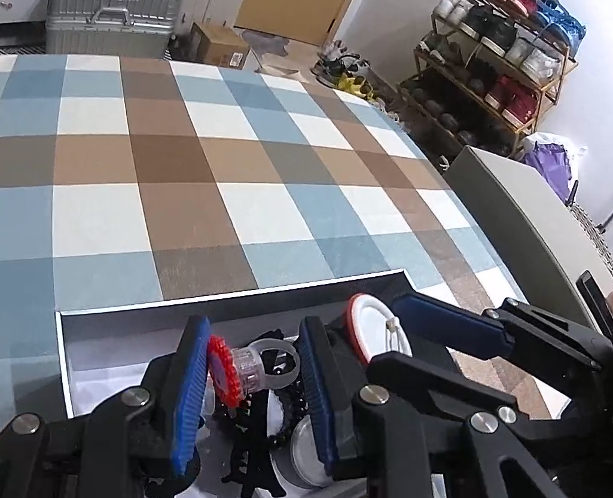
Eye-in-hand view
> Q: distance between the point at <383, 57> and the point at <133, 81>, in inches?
80.4 inches
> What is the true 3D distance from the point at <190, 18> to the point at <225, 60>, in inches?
11.2 inches
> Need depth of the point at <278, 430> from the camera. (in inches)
7.1 inches
